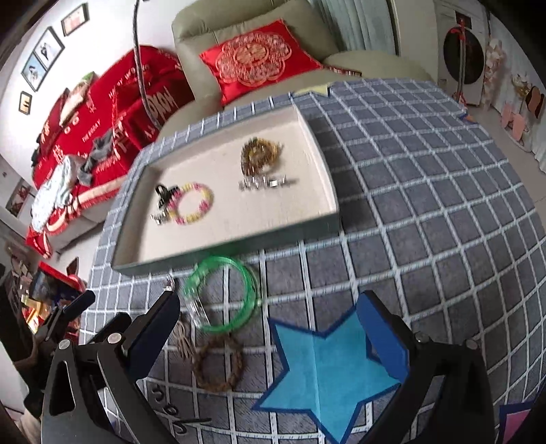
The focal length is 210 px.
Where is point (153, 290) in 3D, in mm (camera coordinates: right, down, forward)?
(-143, 72, 229)

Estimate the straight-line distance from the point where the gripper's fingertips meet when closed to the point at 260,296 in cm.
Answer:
5.9

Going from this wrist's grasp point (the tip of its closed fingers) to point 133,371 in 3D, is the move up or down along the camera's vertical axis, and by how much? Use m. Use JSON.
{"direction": "down", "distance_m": 0.017}

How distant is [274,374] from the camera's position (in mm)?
146

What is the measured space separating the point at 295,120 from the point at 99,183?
1.201m

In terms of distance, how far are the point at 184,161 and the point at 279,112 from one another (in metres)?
0.184

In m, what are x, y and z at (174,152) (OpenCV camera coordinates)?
(-0.162, -0.140, 0.322)

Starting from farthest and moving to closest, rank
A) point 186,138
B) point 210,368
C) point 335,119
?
point 186,138 → point 335,119 → point 210,368

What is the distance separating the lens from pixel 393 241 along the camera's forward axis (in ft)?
0.545

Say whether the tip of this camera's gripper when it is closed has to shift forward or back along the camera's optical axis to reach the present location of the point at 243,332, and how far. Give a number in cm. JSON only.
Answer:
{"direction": "forward", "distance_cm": 4.3}

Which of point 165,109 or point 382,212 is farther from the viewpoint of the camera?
point 165,109

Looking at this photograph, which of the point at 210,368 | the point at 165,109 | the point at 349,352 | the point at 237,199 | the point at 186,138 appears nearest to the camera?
the point at 349,352

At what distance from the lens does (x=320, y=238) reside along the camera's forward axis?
192 millimetres

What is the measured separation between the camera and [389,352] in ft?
0.214

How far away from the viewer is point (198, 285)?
20.9 centimetres

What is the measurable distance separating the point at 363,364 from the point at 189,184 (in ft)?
0.987

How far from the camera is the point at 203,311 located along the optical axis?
194 millimetres

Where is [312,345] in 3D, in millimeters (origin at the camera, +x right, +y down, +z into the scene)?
(36, 90, 149)

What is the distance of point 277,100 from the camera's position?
35.5 centimetres

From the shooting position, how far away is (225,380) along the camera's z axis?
15.4 cm

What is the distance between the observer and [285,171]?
0.802ft

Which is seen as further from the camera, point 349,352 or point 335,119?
point 335,119

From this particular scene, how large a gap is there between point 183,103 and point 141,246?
3.791 ft

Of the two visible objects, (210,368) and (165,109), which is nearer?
(210,368)

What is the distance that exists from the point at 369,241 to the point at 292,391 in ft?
0.481

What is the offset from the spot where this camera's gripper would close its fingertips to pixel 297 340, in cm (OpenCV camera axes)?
(2.4, 5.1, 2.6)

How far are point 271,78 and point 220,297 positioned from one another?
0.766 meters
